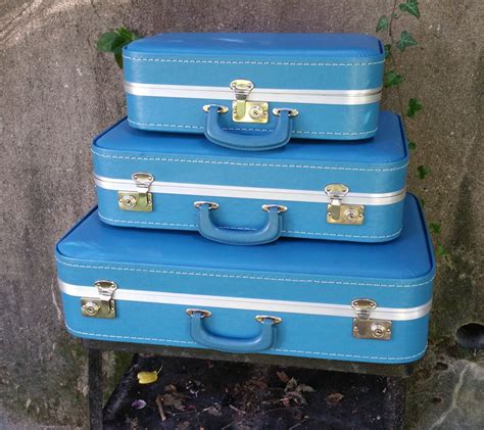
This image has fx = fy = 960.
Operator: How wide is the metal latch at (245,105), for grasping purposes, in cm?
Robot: 4.8 centimetres.
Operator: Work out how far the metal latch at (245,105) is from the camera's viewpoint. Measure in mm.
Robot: 1397 millimetres.
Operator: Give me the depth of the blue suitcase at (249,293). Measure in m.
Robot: 1.371 metres.
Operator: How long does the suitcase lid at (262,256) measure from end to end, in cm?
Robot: 54.6 centimetres.
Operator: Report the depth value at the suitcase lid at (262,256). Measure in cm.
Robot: 138.7 centimetres.
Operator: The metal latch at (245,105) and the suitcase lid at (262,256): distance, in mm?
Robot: 222 millimetres.
